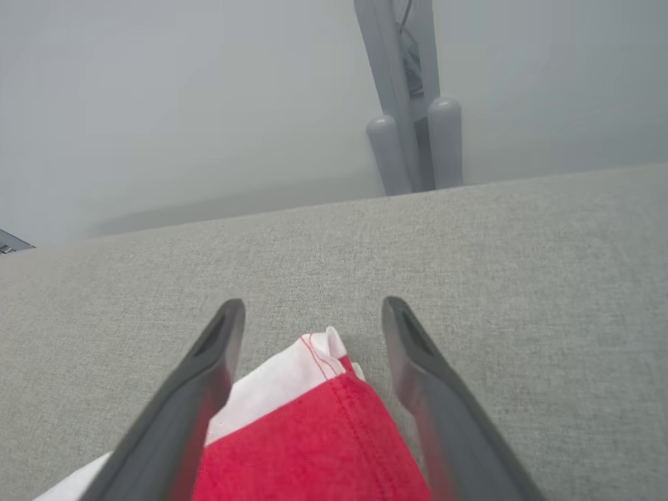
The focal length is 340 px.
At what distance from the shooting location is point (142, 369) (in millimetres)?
221

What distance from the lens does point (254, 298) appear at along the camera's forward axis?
0.228 metres

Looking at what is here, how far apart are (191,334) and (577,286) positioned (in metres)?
0.223

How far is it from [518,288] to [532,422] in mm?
64

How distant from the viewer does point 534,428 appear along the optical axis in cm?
13.6

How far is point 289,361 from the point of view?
0.605 ft

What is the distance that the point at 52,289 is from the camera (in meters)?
0.325

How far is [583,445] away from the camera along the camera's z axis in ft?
0.422

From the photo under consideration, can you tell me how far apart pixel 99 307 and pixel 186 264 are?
9.0 cm

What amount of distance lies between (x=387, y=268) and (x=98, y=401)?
0.707 feet

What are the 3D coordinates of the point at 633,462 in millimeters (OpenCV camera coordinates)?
(109, 77, 121)

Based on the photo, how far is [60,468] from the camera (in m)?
0.192

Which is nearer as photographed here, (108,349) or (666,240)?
(666,240)

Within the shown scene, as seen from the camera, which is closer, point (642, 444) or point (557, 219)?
point (642, 444)

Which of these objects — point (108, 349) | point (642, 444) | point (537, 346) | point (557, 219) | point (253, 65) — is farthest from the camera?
point (253, 65)

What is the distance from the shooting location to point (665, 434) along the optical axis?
0.123 metres

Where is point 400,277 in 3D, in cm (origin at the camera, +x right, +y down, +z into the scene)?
(3.8, 1.6, 20.3)

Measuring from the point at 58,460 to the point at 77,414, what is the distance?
0.097 ft

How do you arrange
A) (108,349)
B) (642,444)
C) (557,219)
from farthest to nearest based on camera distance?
1. (108,349)
2. (557,219)
3. (642,444)

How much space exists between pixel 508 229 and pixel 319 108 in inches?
10.56

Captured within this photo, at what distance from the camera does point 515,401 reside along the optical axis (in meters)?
0.145

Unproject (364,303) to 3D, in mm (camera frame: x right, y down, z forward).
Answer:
(17, 31, 199)
